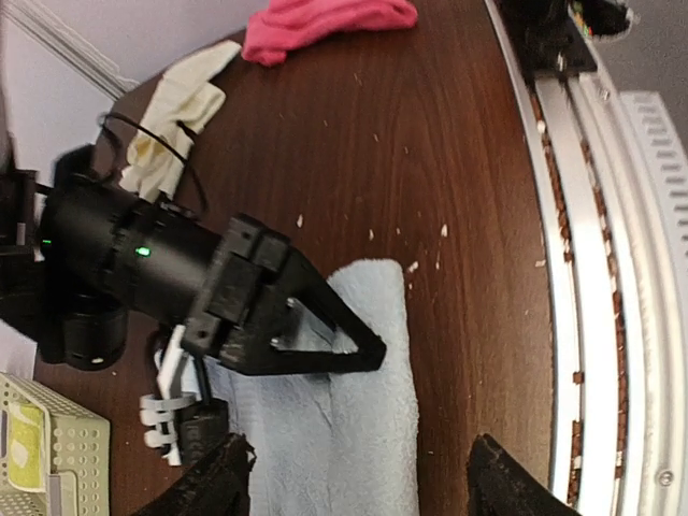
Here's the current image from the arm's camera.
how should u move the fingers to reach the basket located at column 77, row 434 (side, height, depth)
Go 27.9cm to the left, 17.4cm down and 10.7cm forward.
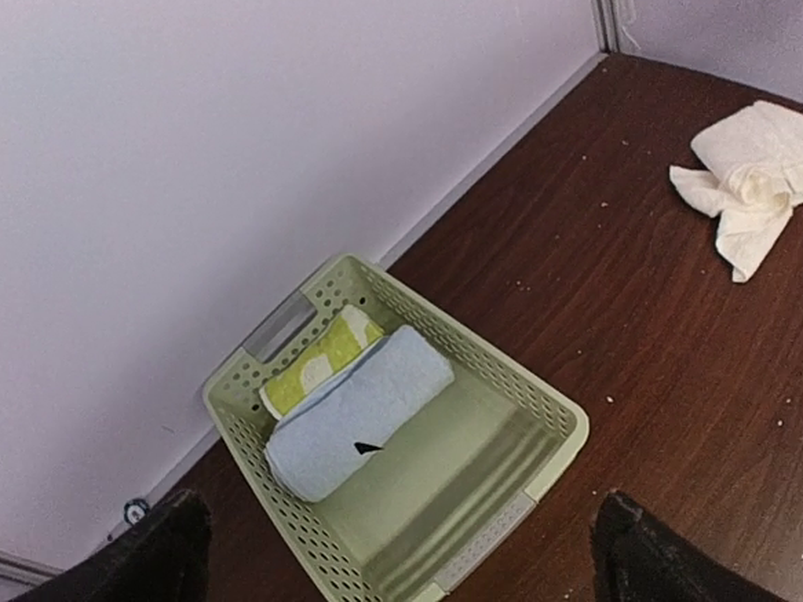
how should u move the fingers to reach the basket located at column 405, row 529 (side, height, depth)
Go 0.6cm to the right, 23.9cm down and 17.0cm forward.
